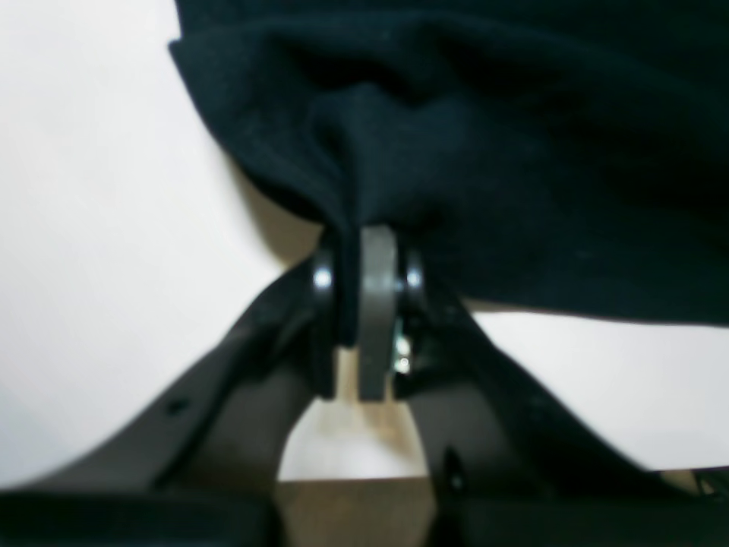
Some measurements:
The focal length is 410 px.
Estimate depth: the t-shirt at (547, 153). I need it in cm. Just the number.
13.9
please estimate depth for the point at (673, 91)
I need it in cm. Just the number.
12.7
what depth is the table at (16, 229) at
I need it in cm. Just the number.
15.6
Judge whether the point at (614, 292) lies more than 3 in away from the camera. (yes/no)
yes
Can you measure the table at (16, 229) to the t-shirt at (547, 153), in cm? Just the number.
19.8
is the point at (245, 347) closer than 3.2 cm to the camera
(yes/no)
no
